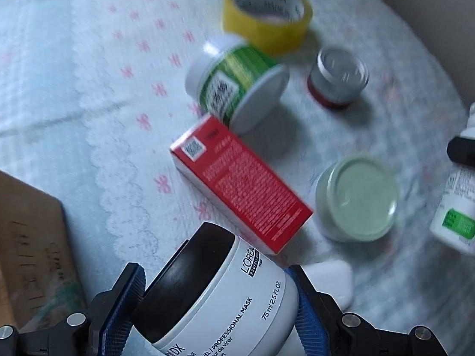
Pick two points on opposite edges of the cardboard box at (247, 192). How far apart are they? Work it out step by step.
Real size ≈ 11.0 cm
Edge pixels: (187, 131), (291, 237)
Size in the image = √((291 − 187)² + (237 − 131)²) = 148 px
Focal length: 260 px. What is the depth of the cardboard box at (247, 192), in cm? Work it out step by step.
Distance from the camera = focal length × real size / size in the image = 260 × 11.0 / 148 = 19.3 cm
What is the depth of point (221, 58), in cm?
18.4
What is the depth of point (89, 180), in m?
0.222
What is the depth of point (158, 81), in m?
0.240
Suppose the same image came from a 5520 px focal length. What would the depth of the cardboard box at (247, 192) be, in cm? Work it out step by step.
Distance from the camera = focal length × real size / size in the image = 5520 × 11.0 / 148 = 410.3 cm
